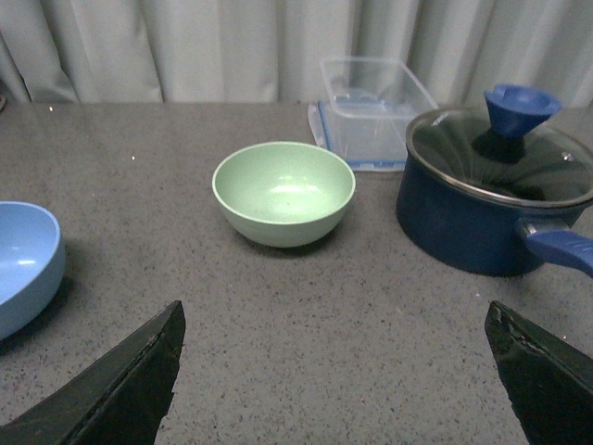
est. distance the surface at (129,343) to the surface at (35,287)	23.6 cm
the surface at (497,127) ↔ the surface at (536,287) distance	15.4 cm
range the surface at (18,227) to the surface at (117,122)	27.4 cm
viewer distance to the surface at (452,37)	60.9 cm
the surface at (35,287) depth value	26.1 cm
